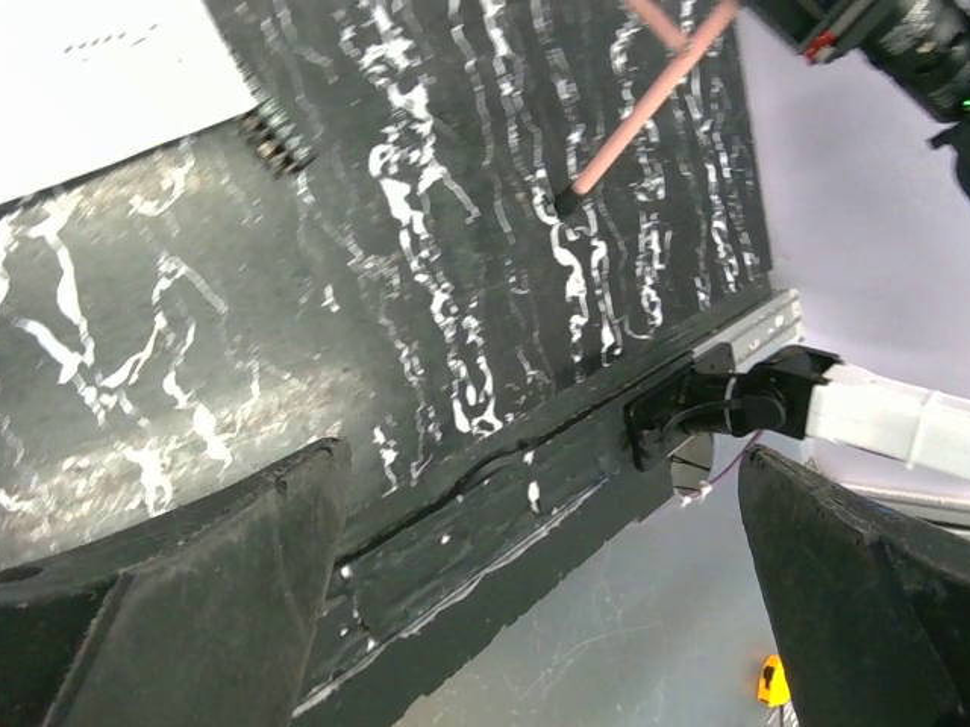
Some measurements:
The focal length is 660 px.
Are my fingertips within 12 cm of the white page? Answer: no
